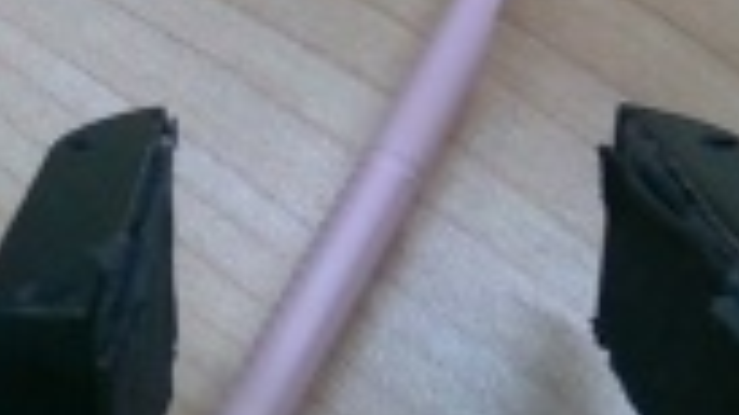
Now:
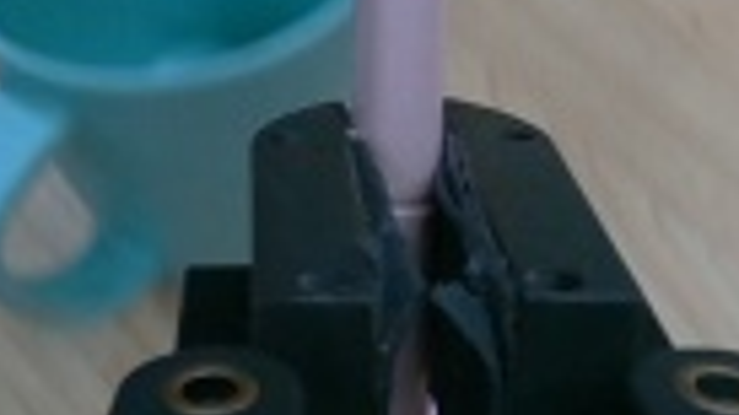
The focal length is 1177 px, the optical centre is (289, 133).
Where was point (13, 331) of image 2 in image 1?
out of view
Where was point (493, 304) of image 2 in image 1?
on the gripper
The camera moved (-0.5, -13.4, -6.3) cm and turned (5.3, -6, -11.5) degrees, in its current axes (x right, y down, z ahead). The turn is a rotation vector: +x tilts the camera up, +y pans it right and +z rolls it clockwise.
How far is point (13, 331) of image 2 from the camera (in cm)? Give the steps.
Match in image 1: out of view, so can't triangulate
Estimated depth ≈ 27.5 cm
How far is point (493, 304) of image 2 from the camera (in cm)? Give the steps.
Match in image 1: it moves with the camera, so can't triangulate
Estimated depth ≈ 8.0 cm
